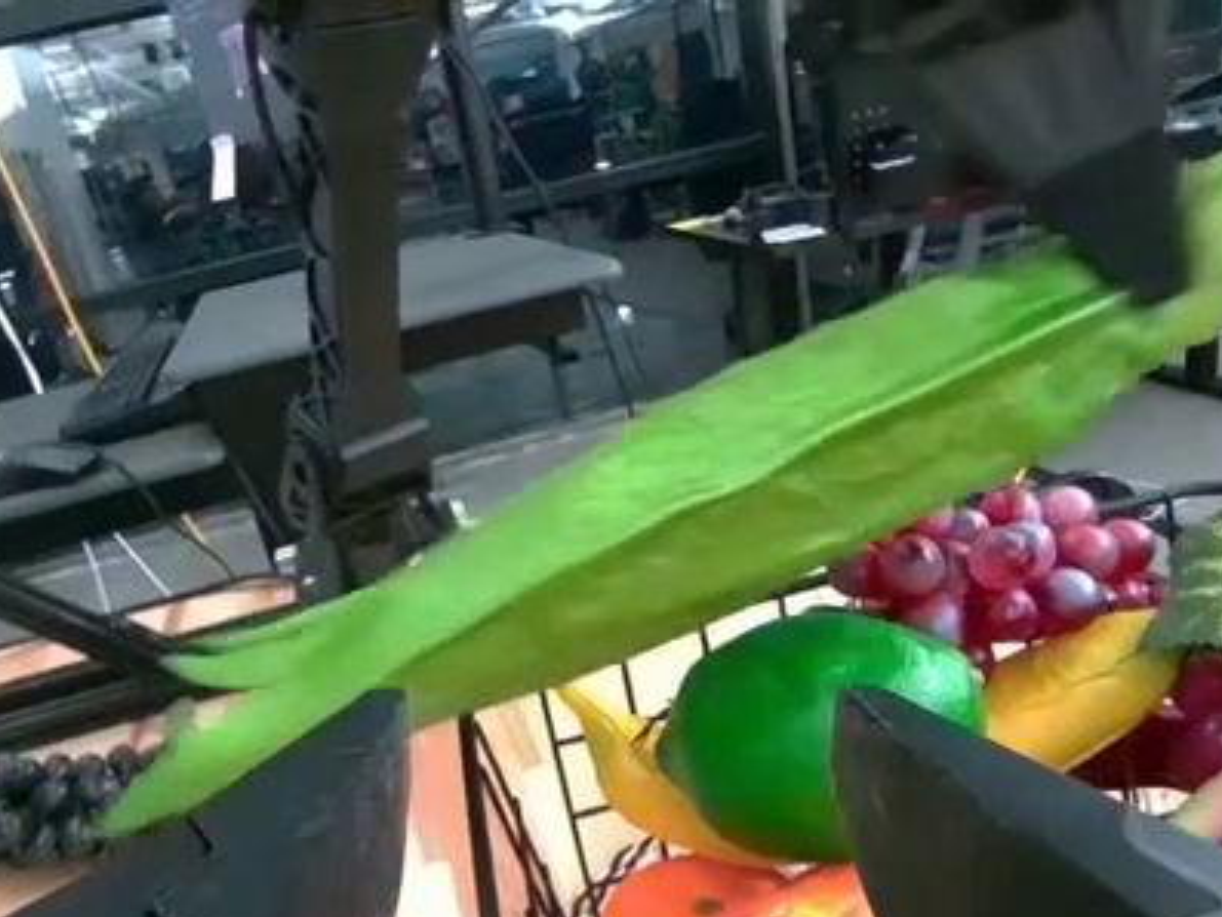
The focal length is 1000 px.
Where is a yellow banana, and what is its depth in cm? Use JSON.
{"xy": [1081, 687], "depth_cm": 27.6}
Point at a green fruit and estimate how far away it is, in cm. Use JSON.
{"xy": [746, 743], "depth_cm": 24.5}
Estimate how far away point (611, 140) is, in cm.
347.1
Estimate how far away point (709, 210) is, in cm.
355.1
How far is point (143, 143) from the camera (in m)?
3.119
